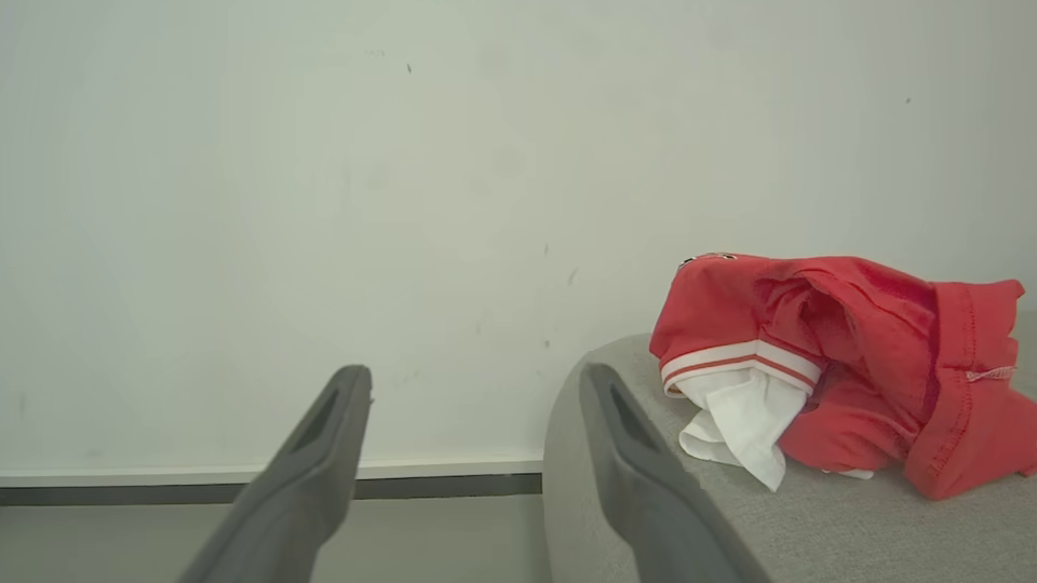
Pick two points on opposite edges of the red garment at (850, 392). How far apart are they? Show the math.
Real span ≈ 12.0 cm
Edges: (839, 470), (869, 261)
Span in the image = √((869 - 839)² + (470 - 261)²) = 211 px
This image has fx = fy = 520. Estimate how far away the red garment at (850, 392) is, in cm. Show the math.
Distance from the camera = focal length · real span / span in the image = 520 · 12.0 / 211 = 29.6 cm
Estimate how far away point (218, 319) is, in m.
0.669
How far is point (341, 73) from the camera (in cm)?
54.8
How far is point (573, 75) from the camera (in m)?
0.551
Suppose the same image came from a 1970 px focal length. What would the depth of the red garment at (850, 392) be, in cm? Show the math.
Distance from the camera = focal length · real span / span in the image = 1970 · 12.0 / 211 = 112.0 cm
